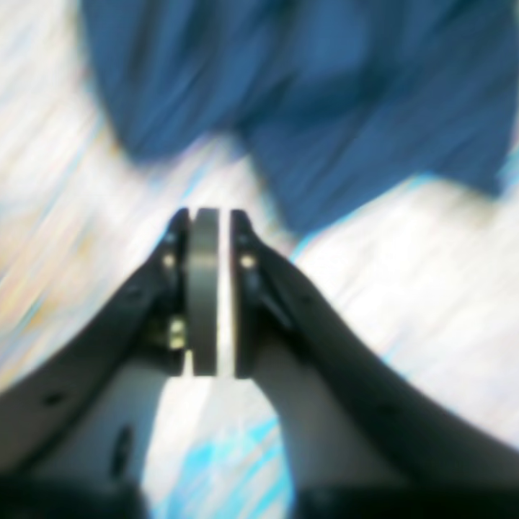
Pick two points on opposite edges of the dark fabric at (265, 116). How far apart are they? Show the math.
Real span: about 29.2 cm
Edge pixels: (109, 116), (515, 116)
Span in pixels = 515 - 109 = 406 px
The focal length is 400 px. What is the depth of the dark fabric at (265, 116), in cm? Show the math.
Distance from the camera = focal length * real span / span in pixels = 400 * 29.2 / 406 = 28.8 cm
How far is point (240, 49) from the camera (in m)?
0.279
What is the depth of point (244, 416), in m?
0.222
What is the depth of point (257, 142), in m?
0.272
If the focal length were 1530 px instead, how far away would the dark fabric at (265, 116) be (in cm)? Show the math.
Distance from the camera = focal length * real span / span in pixels = 1530 * 29.2 / 406 = 110.0 cm
